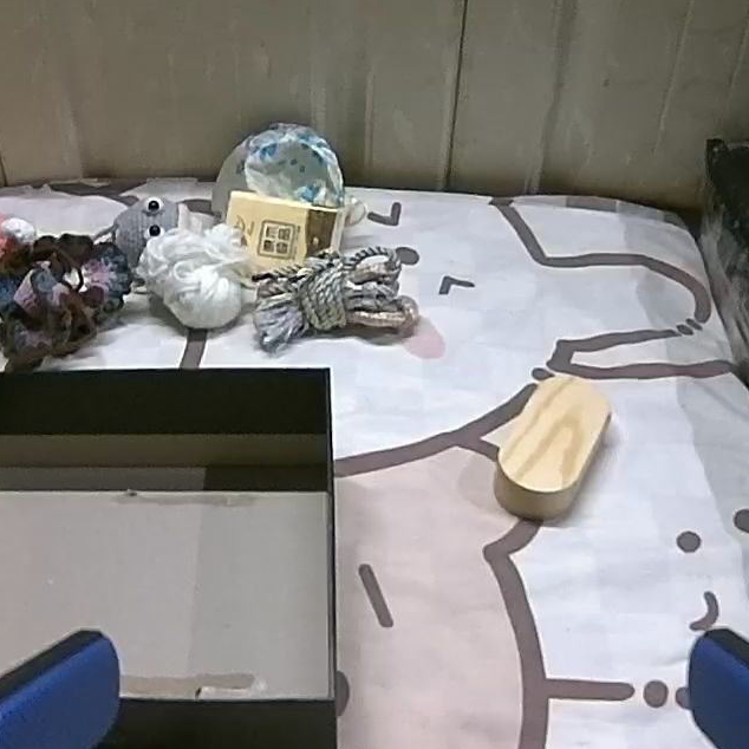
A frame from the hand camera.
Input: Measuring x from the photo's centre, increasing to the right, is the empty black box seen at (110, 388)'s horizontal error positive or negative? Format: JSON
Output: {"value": "negative"}
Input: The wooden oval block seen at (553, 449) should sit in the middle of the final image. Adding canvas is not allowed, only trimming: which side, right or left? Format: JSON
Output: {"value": "left"}
